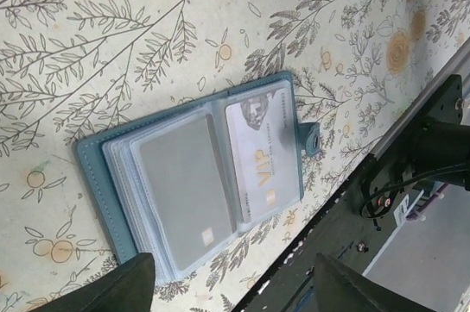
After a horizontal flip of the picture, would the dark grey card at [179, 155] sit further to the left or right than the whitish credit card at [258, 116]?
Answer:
right
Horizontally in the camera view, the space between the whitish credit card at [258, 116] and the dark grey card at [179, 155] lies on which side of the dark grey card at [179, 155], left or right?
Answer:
right
